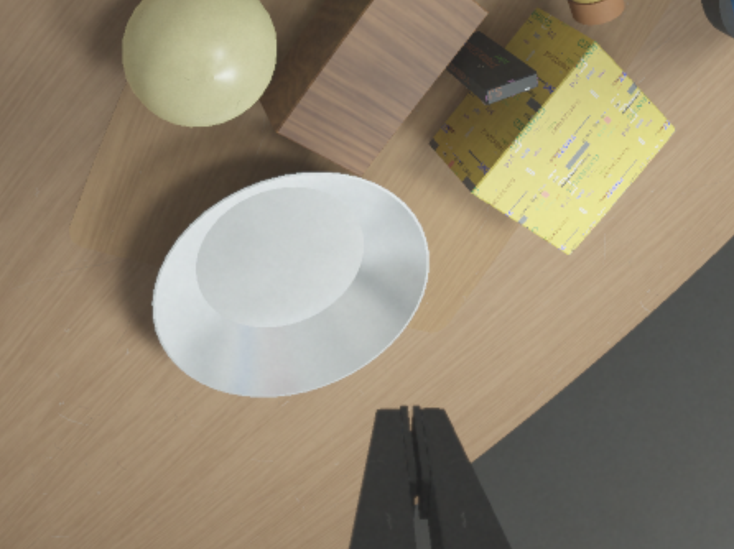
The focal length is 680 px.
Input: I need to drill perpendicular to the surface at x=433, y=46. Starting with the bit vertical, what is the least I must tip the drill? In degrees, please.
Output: approximately 0 degrees
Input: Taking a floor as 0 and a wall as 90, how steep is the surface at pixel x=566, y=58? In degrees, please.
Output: approximately 90 degrees
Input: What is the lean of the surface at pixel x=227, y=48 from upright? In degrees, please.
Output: approximately 67 degrees
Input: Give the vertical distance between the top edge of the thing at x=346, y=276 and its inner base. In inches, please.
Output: approximately 1.3 in
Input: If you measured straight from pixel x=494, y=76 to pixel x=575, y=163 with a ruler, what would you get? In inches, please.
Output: approximately 3.0 in
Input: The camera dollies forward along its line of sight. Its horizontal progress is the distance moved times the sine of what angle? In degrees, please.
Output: approximately 43 degrees
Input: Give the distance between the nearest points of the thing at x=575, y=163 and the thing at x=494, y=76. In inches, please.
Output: approximately 0.5 in
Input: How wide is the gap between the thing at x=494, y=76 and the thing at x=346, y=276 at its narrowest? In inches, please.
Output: approximately 2.6 in
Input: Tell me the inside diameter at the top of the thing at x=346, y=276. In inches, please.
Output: approximately 6.1 in
